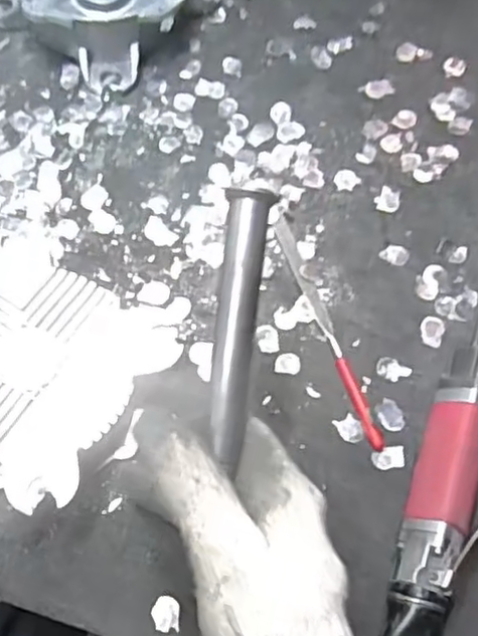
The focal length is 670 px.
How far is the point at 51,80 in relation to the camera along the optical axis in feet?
1.657

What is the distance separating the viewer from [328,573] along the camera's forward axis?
0.275 m

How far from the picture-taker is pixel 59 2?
0.522m

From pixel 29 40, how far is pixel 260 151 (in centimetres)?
19.6

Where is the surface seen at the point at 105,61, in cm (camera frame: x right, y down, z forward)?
(-9.8, -18.2, 50.2)

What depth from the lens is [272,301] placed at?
1.448 ft

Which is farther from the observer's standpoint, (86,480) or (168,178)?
(168,178)

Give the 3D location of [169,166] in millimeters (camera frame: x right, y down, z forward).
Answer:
(-50, -103, 481)

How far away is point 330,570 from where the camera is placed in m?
0.276

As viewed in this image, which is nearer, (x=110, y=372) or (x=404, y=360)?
(x=110, y=372)

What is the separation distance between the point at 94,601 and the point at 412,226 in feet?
1.035

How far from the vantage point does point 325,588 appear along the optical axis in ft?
0.887

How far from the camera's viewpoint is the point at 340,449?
1.332 ft

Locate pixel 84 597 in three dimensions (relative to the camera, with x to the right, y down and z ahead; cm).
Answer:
(-8.6, 15.7, 35.2)

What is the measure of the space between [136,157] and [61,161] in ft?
0.171

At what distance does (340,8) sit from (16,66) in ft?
0.808

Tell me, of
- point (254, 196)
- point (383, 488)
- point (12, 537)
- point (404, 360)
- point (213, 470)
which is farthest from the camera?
point (404, 360)

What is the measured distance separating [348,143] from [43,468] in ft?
1.023

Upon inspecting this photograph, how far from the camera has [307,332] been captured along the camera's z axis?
0.437 meters

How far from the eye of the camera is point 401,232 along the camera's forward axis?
0.475m

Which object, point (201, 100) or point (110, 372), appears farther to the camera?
point (201, 100)

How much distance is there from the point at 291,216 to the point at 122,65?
167 mm

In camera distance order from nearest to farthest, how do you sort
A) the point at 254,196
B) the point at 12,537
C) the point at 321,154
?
the point at 254,196
the point at 12,537
the point at 321,154
